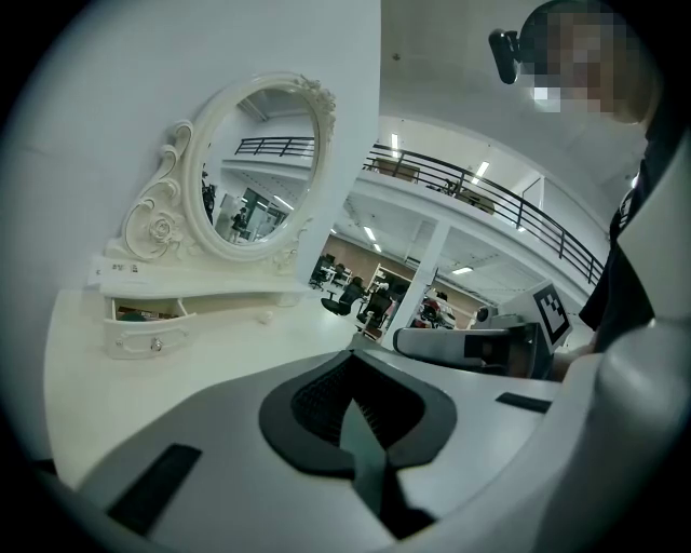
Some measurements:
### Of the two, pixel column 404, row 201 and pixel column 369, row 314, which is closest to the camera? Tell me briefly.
Should be pixel column 404, row 201.

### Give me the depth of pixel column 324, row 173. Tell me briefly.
It's roughly 0.67 meters from the lens.

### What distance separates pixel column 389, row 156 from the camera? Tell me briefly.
2.89 meters from the camera.

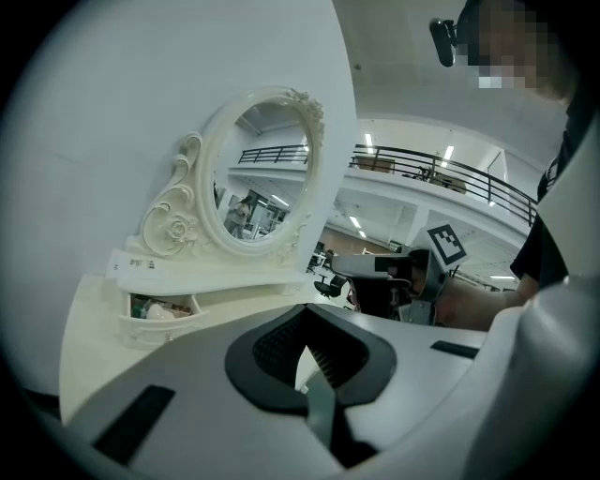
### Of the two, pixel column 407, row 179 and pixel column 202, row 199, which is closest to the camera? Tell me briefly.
Should be pixel column 202, row 199.

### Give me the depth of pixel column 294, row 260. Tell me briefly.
It's roughly 0.79 meters from the lens.

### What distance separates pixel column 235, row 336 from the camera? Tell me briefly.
0.06 meters from the camera.

